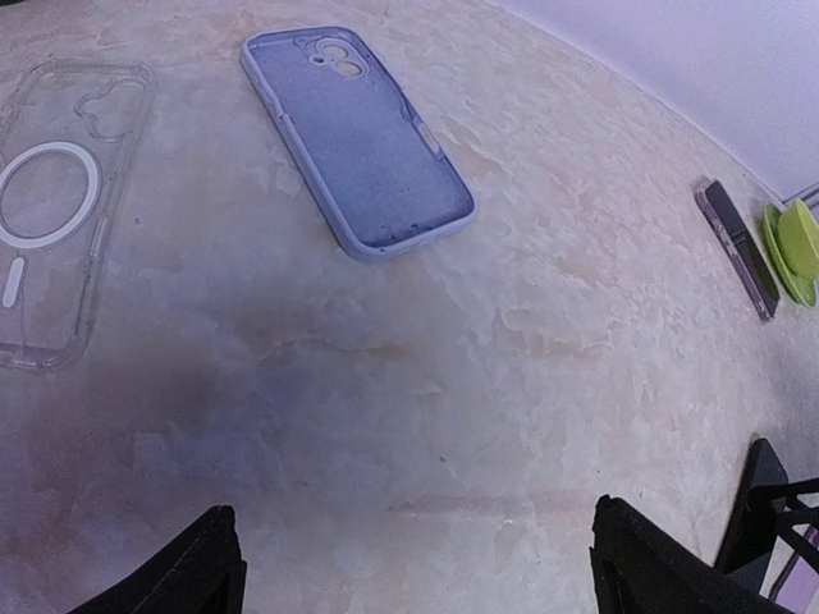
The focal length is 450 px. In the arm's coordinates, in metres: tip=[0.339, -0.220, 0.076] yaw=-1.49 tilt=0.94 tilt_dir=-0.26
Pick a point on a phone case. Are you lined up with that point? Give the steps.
Phone case: pixel (381, 179)
Where the gripper would land if it went straight down: (337, 517)
Error right in the picture ≈ 0.013 m
Error up in the picture ≈ 0.150 m
Picture right, in the arm's axes = (cos(yaw), sin(yaw)) = (cos(-1.49), sin(-1.49)) = (0.081, -0.997)
Picture up, in the arm's axes = (-sin(yaw), cos(yaw)) = (0.997, 0.081)
Move = error right × picture right + error up × picture up = 0.013 × (0.081, -0.997) + 0.150 × (0.997, 0.081) = (0.151, -0.001) m
Target = tip + move = (0.339, -0.220) + (0.151, -0.001) = (0.490, -0.221) m
Length of the move = √(0.151² + (-0.001)²) = 0.151 m
Lined up (within 0.02 m)? 0.151 ≥ 0.02, so no
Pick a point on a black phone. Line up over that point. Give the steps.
Black phone: pixel (714, 204)
Where the gripper would land if it went straight down: (337, 517)
Error right in the picture ≈ 0.347 m
Error up in the picture ≈ 0.241 m
Picture right, in the arm's axes = (cos(yaw), sin(yaw)) = (cos(-1.49), sin(-1.49)) = (0.081, -0.997)
Picture up, in the arm's axes = (-sin(yaw), cos(yaw)) = (0.997, 0.081)
Move = error right × picture right + error up × picture up = 0.347 × (0.081, -0.997) + 0.241 × (0.997, 0.081) = (0.268, -0.326) m
Target = tip + move = (0.339, -0.220) + (0.268, -0.326) = (0.607, -0.546) m
Length of the move = √(0.268² + (-0.326)²) = 0.422 m
Already lined up (within 0.02 m)? 0.422 ≥ 0.02, so no
